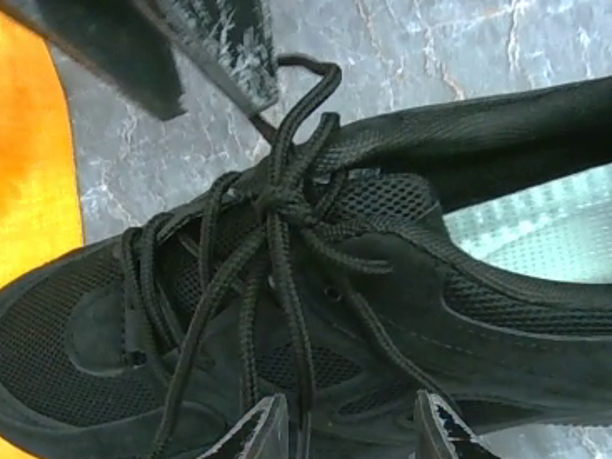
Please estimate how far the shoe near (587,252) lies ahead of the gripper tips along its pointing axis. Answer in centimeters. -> 6.2
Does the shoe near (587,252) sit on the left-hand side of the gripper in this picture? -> no
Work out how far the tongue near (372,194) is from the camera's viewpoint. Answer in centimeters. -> 16.1
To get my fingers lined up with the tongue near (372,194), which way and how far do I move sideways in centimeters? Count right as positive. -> 0.5
